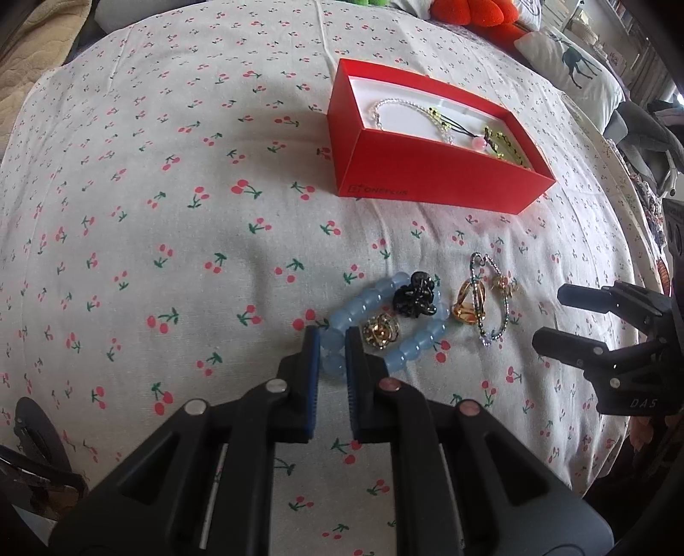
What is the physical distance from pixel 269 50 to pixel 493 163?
0.875ft

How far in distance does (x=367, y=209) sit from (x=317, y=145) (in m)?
0.063

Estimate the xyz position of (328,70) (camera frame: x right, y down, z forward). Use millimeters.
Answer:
(-2, -207, 217)

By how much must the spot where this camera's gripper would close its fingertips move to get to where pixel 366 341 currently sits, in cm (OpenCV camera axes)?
(1.9, 0.2, -0.1)

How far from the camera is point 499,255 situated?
172mm

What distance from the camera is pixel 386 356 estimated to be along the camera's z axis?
12.6 cm

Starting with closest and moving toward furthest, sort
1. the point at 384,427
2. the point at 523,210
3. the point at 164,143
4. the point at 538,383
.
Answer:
the point at 384,427
the point at 538,383
the point at 164,143
the point at 523,210

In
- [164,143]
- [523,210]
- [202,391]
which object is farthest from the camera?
[523,210]

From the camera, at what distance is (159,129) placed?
0.527 ft

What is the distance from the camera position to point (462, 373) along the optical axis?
0.431 feet

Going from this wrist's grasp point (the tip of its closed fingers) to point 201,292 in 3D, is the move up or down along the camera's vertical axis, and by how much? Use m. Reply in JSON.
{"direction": "up", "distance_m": 0.023}

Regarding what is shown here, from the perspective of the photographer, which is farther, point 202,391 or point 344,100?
point 344,100

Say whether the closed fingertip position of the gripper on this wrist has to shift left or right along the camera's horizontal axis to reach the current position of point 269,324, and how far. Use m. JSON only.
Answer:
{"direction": "left", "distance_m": 0.030}

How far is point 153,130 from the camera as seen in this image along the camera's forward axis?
6.30 inches

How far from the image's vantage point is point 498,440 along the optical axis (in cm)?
4.9

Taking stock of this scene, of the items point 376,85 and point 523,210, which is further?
point 523,210

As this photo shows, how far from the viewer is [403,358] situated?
126 millimetres

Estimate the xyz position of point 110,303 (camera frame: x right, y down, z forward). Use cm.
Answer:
(-12.7, 2.0, 11.1)

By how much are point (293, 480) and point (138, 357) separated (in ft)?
0.327

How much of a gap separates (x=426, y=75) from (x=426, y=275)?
0.945ft

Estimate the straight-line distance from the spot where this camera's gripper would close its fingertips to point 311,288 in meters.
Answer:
0.027

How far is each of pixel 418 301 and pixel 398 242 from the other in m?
0.041

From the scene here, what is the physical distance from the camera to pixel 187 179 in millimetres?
144

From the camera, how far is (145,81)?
181 mm

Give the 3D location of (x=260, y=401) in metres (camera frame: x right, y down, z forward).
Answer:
(-0.020, 0.039, 0.068)

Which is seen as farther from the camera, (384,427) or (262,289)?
(262,289)

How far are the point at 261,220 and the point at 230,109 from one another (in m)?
0.119
